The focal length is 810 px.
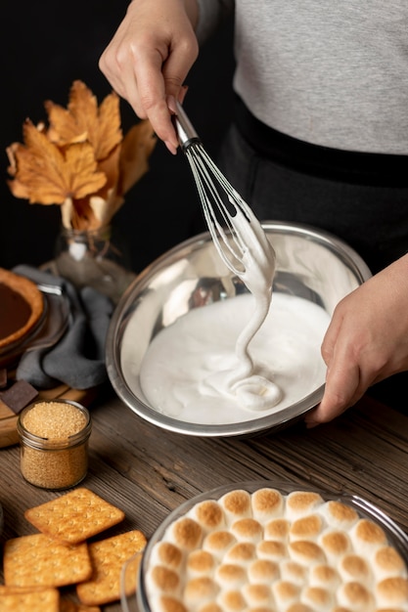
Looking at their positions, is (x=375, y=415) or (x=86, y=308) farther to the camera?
(x=86, y=308)

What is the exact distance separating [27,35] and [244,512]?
120 cm

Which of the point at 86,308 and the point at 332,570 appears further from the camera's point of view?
the point at 86,308

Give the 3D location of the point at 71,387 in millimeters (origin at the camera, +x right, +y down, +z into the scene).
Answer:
(-192, 118, 1168)

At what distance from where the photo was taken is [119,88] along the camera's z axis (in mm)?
1175

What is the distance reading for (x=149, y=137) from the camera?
4.57ft

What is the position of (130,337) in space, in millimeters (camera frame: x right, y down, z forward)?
(-108, 47, 1180)

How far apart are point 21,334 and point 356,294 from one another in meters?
0.52

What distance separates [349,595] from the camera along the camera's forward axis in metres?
0.75

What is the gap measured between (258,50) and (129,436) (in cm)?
59

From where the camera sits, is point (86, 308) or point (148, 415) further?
point (86, 308)

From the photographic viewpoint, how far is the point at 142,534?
36.4 inches

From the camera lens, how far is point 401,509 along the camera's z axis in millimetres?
970

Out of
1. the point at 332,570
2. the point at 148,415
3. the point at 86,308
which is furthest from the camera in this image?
the point at 86,308

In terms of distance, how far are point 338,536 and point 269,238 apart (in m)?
0.54

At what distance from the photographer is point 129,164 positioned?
4.62ft

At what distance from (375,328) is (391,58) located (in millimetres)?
387

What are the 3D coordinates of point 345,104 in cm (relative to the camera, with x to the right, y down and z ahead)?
(20, -28, 112)

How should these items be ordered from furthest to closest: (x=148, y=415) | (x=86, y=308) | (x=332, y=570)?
1. (x=86, y=308)
2. (x=148, y=415)
3. (x=332, y=570)

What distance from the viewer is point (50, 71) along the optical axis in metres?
1.72

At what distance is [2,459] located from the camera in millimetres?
1073

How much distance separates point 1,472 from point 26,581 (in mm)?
218

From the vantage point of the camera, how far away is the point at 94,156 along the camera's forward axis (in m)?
1.32
